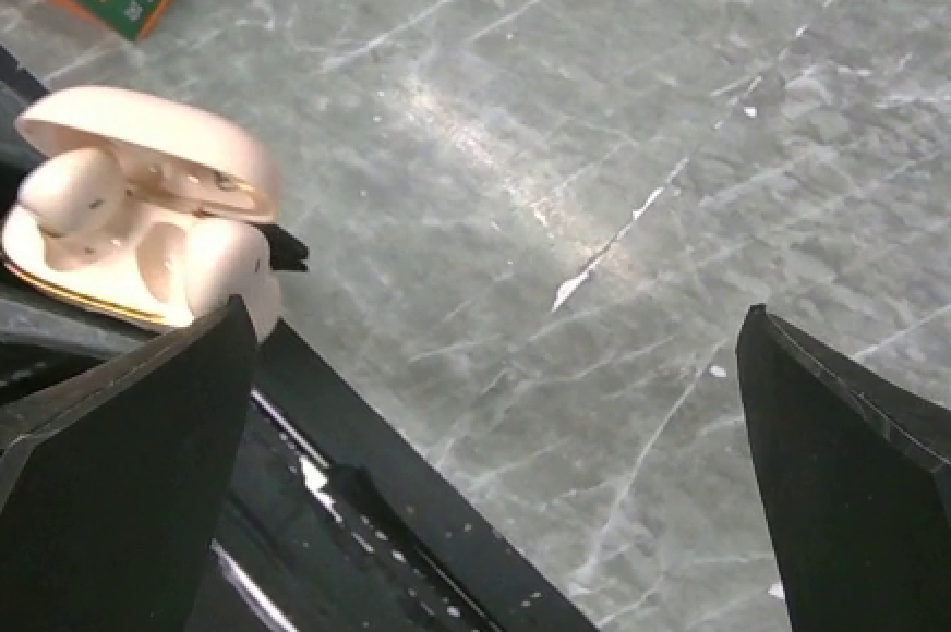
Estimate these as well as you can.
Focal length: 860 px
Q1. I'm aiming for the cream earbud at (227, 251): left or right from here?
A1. Left, that's it.

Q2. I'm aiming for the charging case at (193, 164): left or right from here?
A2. Left, that's it.

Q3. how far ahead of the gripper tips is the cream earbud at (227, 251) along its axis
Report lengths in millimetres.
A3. 11 millimetres more.

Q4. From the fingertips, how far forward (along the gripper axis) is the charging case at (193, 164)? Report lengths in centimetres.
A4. 2.8 centimetres in the pointing direction.

